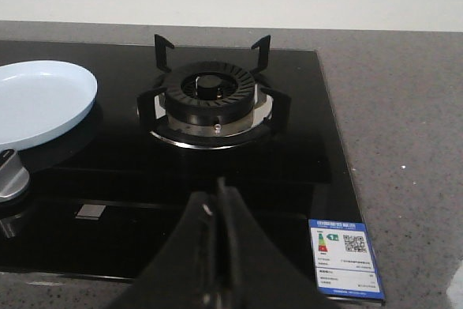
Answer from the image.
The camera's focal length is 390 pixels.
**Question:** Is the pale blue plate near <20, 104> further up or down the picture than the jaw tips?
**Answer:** up

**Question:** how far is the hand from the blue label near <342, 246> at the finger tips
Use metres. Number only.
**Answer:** 0.232

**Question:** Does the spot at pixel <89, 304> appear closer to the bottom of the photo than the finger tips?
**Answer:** yes

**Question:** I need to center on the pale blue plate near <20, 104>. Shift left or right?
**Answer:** left

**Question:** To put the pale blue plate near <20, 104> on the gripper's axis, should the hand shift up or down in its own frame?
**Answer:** down

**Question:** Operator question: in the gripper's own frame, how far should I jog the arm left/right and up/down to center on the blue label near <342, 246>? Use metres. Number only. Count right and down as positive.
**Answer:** [0.103, 0.136]

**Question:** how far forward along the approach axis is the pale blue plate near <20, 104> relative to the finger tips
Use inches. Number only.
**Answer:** 14.0

